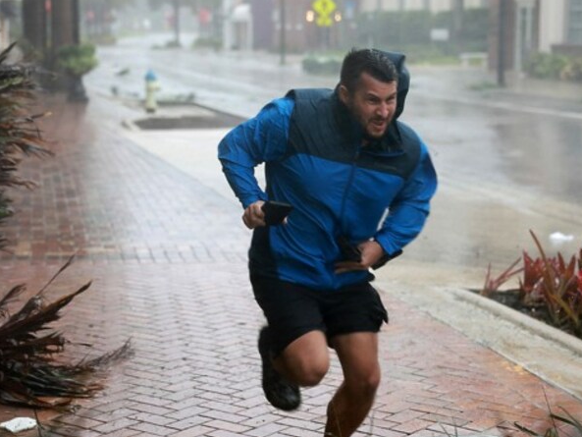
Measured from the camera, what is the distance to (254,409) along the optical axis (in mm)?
5582

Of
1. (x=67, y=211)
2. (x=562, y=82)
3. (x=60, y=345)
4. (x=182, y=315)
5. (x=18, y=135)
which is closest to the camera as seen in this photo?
(x=60, y=345)

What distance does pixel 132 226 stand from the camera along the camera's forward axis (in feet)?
36.5

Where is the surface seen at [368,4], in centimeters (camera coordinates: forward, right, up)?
(6905, 463, 1279)

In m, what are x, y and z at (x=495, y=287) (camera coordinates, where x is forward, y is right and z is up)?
(8.34, 1.48, -0.50)

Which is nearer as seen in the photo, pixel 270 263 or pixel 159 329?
pixel 270 263

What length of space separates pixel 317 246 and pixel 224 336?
282 centimetres

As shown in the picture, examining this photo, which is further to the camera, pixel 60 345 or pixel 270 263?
pixel 60 345

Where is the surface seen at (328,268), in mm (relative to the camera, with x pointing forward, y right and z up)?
(4389, 142, -190)

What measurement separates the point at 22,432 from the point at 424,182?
2.07 metres

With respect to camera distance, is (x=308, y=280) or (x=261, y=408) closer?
(x=308, y=280)

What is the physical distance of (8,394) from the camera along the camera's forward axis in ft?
17.6

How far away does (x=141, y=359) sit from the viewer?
6492mm

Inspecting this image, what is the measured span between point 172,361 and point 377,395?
4.15 ft

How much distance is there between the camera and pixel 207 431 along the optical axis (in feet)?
17.1

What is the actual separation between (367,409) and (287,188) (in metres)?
0.89

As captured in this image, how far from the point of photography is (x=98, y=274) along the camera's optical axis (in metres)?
8.96

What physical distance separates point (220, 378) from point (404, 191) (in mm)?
2067

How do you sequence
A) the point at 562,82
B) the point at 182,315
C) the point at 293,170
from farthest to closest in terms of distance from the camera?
the point at 562,82 → the point at 182,315 → the point at 293,170

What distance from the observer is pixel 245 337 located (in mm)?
7057

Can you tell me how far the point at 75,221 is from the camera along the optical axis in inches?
448

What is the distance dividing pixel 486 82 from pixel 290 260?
33892 mm

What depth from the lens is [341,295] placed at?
444cm
